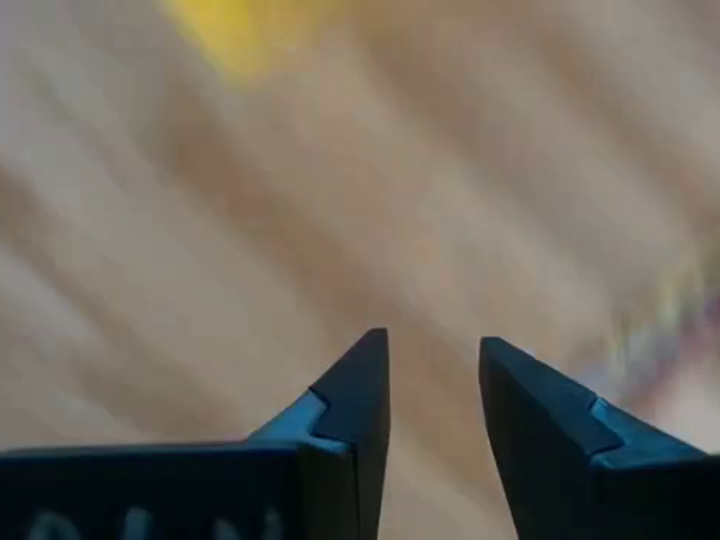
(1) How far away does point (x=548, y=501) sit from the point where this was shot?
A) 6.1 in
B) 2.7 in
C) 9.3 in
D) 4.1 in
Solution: B)
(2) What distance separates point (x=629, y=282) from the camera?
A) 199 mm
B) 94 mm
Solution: A)
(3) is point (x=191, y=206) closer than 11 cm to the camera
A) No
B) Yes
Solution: A)
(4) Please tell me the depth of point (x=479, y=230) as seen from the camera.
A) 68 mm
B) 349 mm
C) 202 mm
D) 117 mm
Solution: C)
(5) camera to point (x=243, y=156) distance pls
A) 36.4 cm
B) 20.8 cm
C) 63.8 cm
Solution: B)
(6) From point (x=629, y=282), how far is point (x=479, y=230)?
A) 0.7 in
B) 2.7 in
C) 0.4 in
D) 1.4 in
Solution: B)
